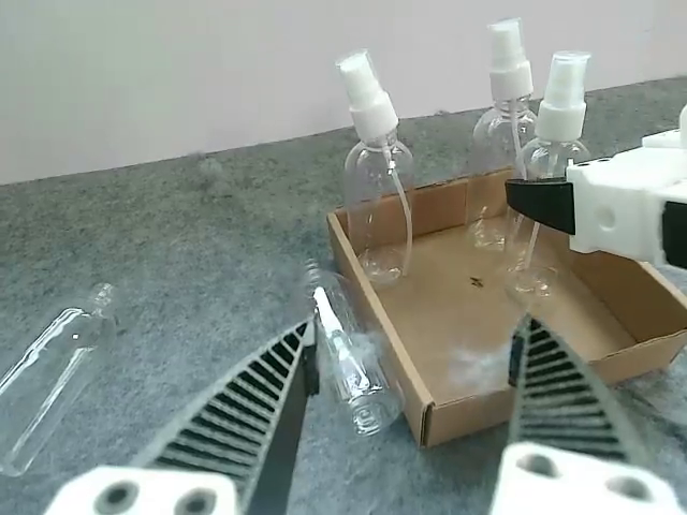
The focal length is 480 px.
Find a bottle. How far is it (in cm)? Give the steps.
Pixel: (378, 172)
Endpoints: (344, 169), (412, 166)
Size in the image = √((412 − 344)² + (169 − 166)²) = 68 px
Real size ≈ 3.9 cm
Depth = focal length × real size ÷ size in the image = 480 × 3.9 ÷ 68 = 27.5 cm
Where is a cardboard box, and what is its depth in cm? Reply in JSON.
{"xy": [447, 319], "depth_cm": 29.9}
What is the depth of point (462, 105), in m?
0.480
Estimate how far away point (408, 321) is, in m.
0.299
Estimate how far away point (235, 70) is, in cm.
41.7
